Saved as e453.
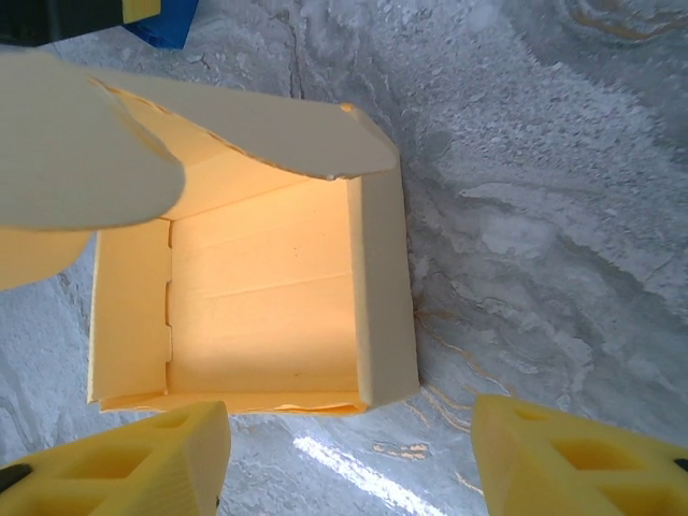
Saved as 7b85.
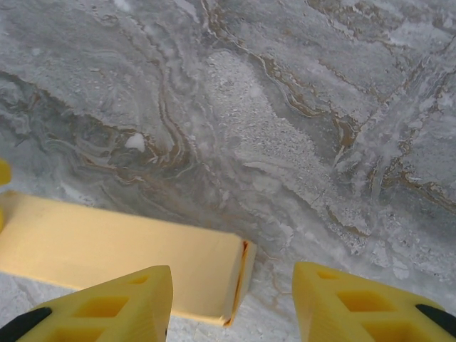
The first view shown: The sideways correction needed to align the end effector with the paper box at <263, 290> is 0.041m to the left.
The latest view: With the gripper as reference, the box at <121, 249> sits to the left.
